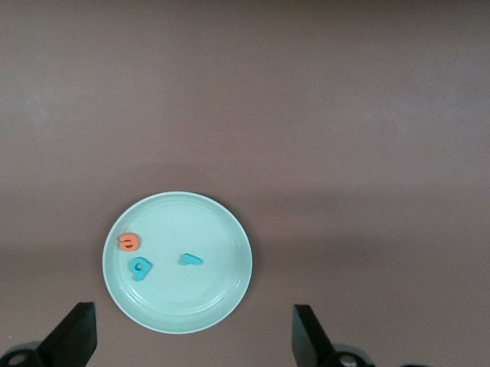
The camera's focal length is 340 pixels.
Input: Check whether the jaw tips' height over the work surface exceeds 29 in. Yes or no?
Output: No
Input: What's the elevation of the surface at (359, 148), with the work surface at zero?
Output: 0.0 in
